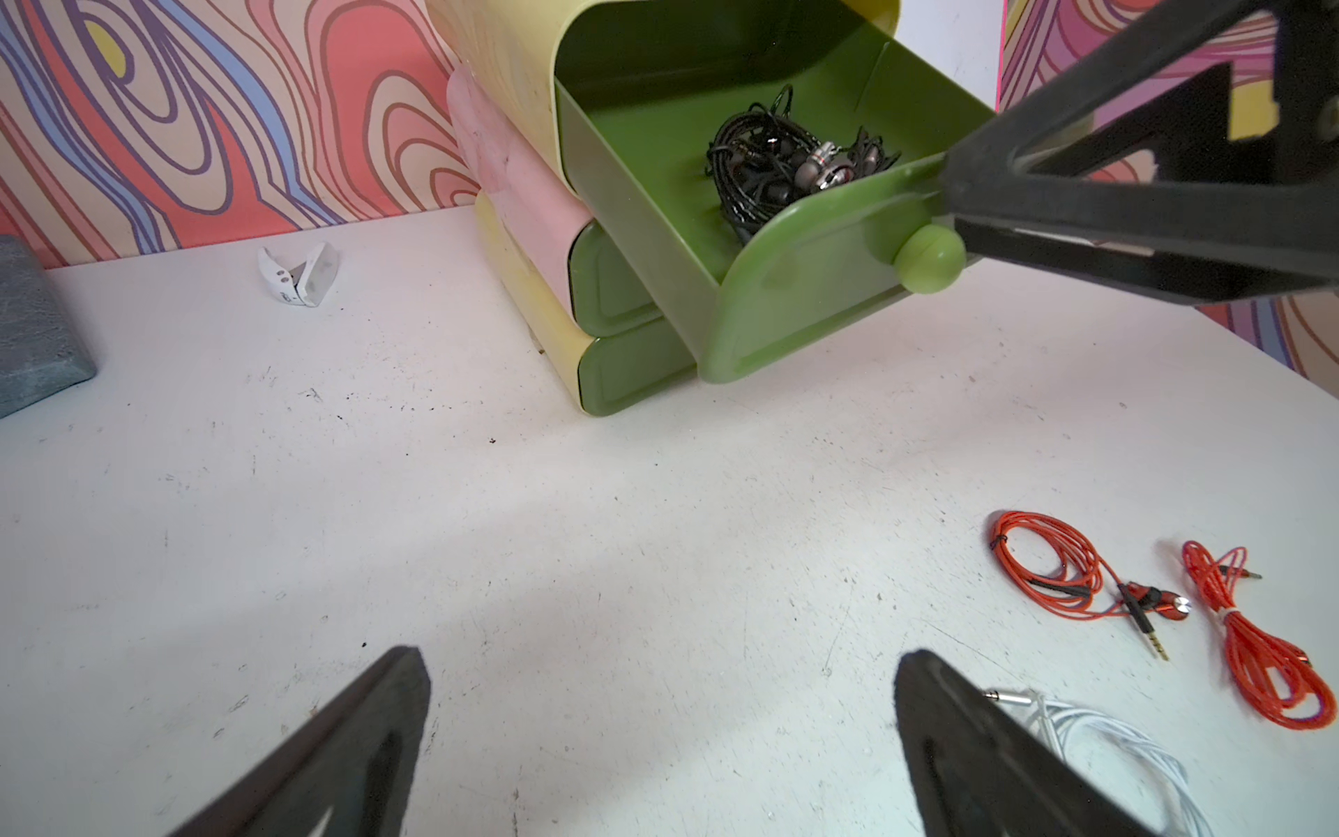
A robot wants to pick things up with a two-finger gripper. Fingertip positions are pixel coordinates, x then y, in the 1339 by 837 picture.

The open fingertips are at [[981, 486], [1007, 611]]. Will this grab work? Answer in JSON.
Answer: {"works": false, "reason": "slips"}

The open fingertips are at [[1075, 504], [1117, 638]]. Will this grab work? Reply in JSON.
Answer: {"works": false, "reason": "slips"}

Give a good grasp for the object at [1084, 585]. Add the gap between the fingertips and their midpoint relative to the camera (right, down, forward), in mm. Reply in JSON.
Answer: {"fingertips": [[1027, 504], [1059, 613]], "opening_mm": 70, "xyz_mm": [236, 86, 299]}

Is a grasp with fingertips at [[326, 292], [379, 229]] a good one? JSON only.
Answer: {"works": false, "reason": "finger_hits_object"}

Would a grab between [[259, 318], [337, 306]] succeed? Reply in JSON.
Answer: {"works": false, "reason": "slips"}

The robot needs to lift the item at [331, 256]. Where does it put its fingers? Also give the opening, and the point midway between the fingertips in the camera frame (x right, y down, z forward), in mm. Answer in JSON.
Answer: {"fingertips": [[277, 306], [347, 256]], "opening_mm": 72, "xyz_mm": [-302, -103, 394]}

